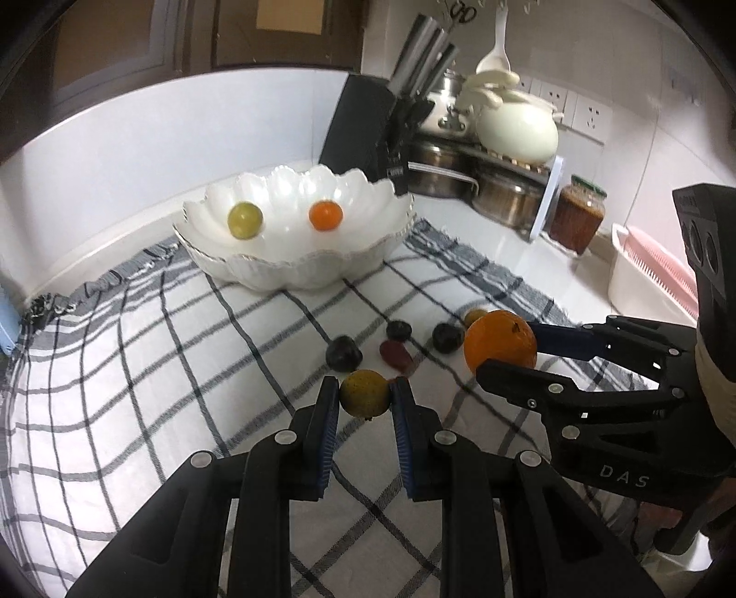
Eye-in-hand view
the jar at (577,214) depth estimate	388 millimetres.
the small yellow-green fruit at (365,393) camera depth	113 millimetres.
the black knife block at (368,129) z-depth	355 millimetres.
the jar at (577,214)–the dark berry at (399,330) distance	436 millimetres.
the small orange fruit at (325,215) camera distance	352 millimetres.
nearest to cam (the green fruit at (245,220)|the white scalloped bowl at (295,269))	The white scalloped bowl.
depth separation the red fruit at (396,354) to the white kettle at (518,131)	113 millimetres.
